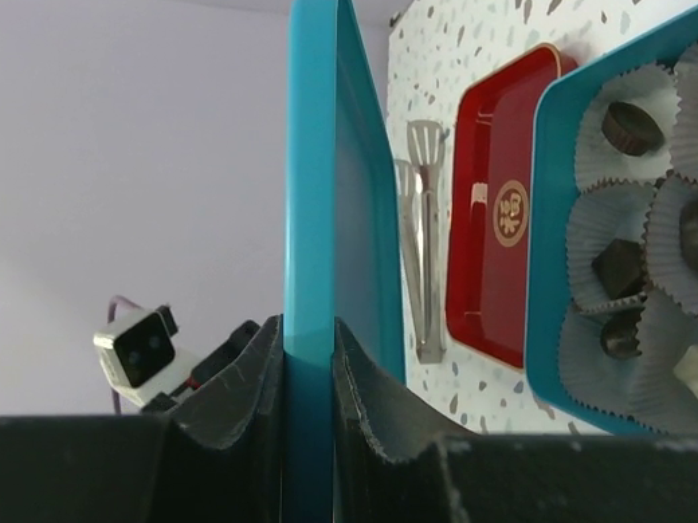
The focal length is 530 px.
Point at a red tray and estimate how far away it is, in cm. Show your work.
Pixel: (483, 272)
Opposite edges: (471, 346), (522, 56)
Span in pixels = sqrt((522 - 471)**2 + (346 - 56)**2) = 294 px
Actual span ~ 24.9 cm
Distance = focal length * actual span / span in pixels = 530 * 24.9 / 294 = 44.9 cm
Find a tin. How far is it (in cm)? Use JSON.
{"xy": [548, 205], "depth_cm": 31.6}
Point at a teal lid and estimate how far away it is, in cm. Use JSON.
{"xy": [316, 138], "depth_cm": 11.7}
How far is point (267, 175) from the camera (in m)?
0.841
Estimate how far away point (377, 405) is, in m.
0.084
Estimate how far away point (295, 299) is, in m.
0.112
